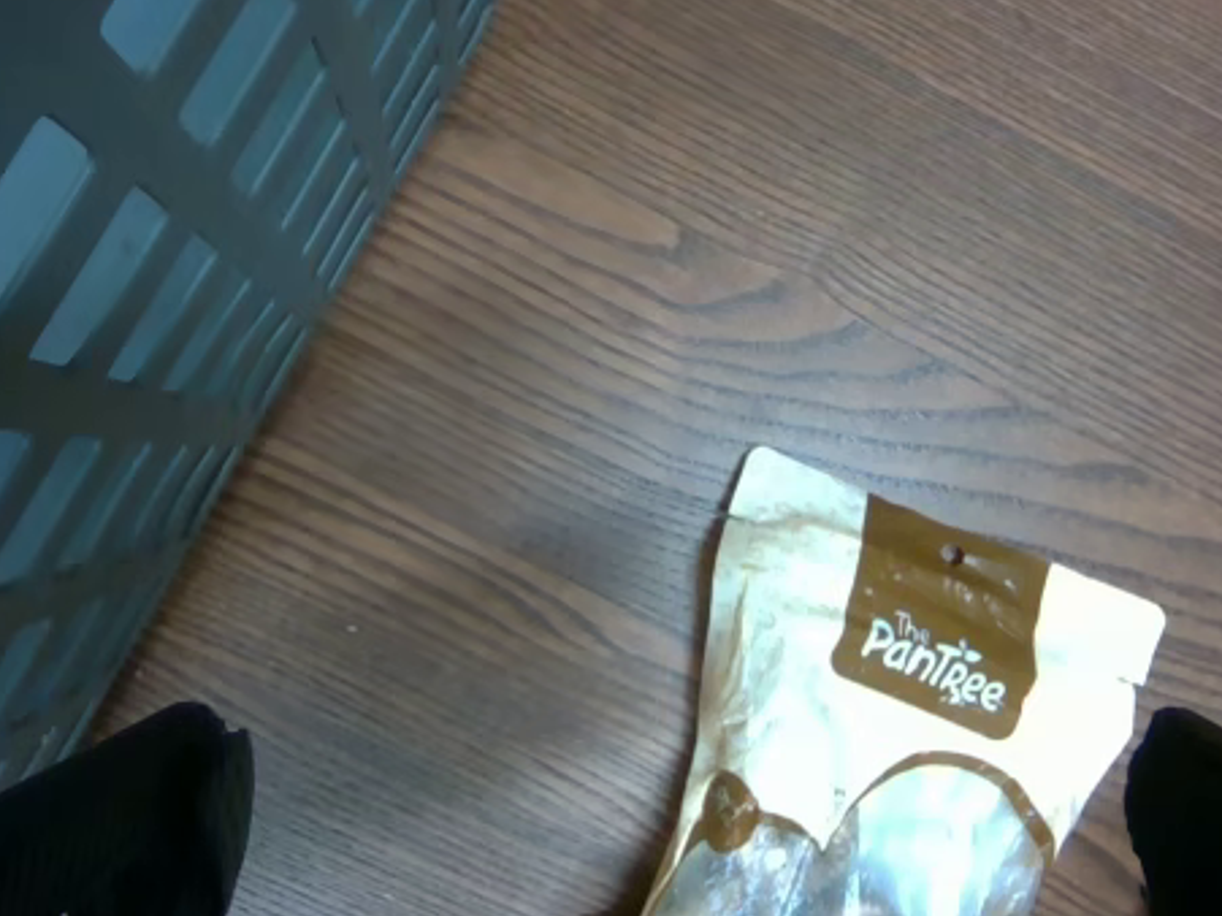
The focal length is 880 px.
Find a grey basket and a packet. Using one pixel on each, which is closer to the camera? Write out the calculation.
Grey basket: pixel (104, 134), depth: about 11.2 cm
Packet: pixel (930, 662), depth: about 27.7 cm
Depths: 11.2 < 27.7
Closer: grey basket
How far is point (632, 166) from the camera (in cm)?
29.9
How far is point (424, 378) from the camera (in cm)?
28.5
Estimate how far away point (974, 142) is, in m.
0.31
